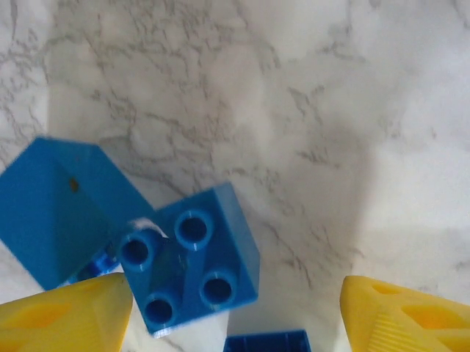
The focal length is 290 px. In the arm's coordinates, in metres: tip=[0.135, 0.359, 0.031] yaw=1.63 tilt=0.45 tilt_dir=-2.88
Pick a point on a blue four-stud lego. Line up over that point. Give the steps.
Blue four-stud lego: pixel (192, 258)
Spot straight below the gripper: (236, 289)
Error right in the picture ≈ -0.009 m
Error up in the picture ≈ 0.016 m
Picture right, in the arm's axes = (cos(yaw), sin(yaw)) = (cos(1.63), sin(1.63)) = (-0.059, 0.998)
Picture up, in the arm's axes = (-sin(yaw), cos(yaw)) = (-0.998, -0.059)
Move = error right × picture right + error up × picture up = -0.009 × (-0.059, 0.998) + 0.016 × (-0.998, -0.059) = (-0.015, -0.010) m
Goal = tip + move = (0.135, 0.359) + (-0.015, -0.010) = (0.120, 0.349) m
Distance to move = √((-0.015)² + (-0.010)²) = 0.018 m
Lined up before moving (within 0.02 m)? 0.018 < 0.02, so yes
